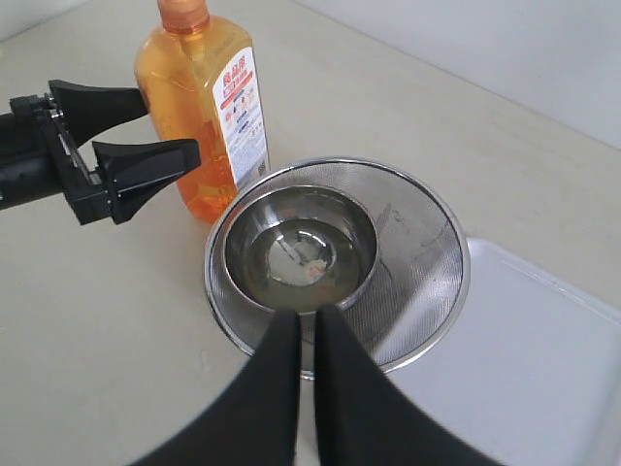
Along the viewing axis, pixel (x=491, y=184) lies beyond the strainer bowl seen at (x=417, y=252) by 3.1 inches.
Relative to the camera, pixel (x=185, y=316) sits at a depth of 17.5 inches.
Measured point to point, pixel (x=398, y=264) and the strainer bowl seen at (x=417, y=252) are 0.9 inches apart.
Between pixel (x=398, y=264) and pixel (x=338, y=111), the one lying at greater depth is pixel (x=338, y=111).
